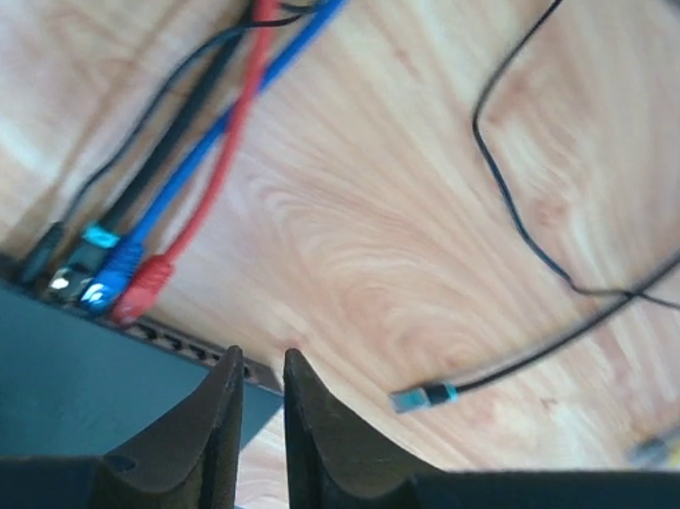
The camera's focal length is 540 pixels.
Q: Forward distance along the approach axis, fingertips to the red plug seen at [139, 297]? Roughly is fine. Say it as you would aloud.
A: Sixty millimetres.
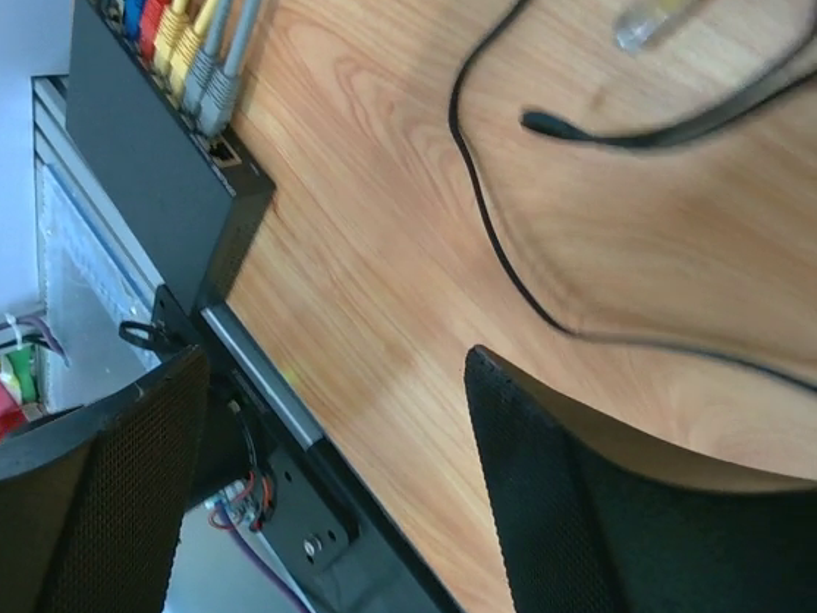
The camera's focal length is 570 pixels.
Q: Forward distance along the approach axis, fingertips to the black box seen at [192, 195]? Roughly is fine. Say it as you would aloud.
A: One hundred twenty-seven millimetres.
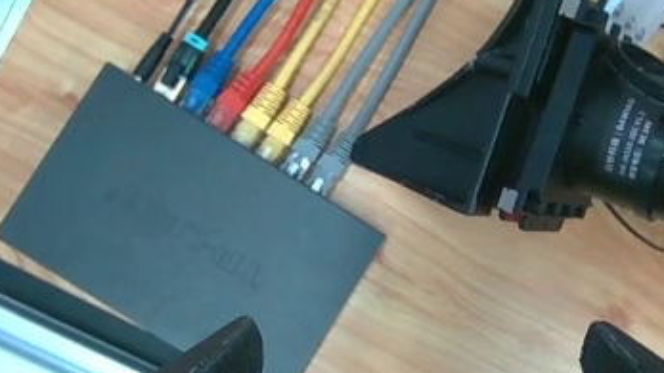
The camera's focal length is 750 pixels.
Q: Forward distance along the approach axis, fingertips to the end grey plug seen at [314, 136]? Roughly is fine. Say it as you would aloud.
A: One hundred ninety-eight millimetres.
